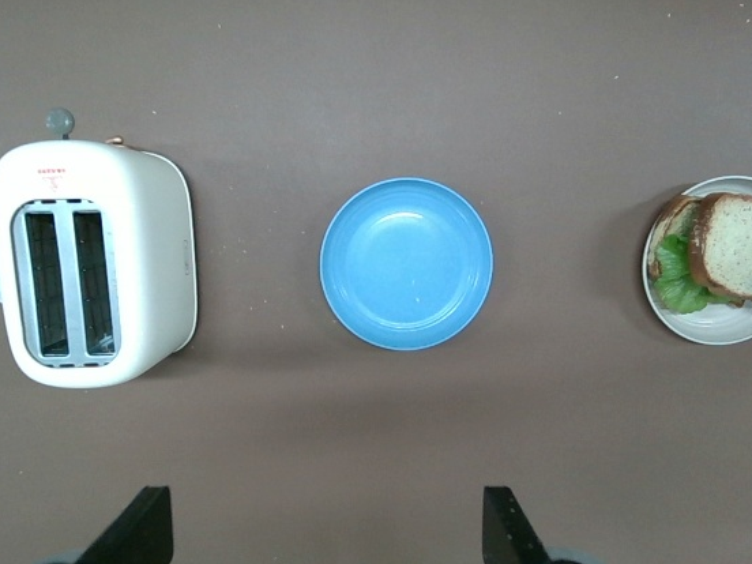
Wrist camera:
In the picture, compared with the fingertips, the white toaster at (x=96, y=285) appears higher.
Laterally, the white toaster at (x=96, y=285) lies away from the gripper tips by 24 centimeters to the left.
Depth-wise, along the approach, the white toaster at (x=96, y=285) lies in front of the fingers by 33 centimeters.
